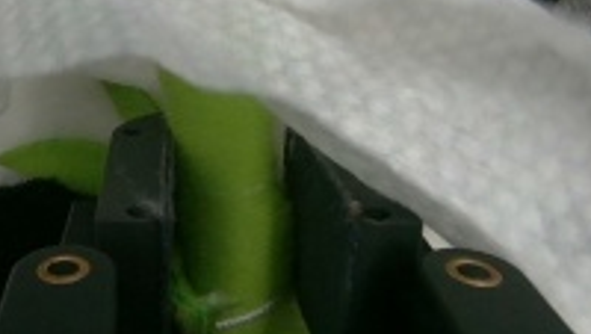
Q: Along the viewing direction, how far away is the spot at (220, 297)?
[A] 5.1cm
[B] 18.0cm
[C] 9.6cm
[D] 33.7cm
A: C
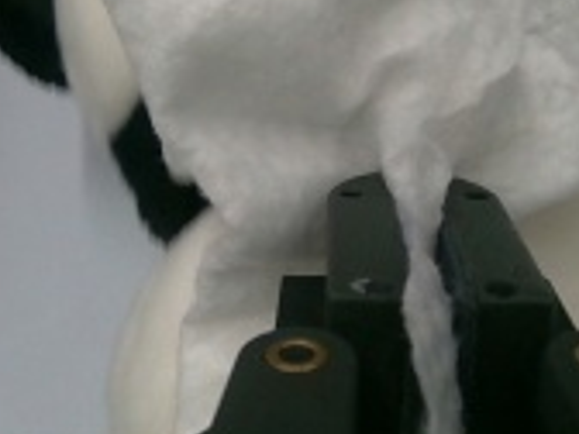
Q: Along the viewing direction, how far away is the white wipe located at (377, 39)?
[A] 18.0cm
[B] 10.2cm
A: B
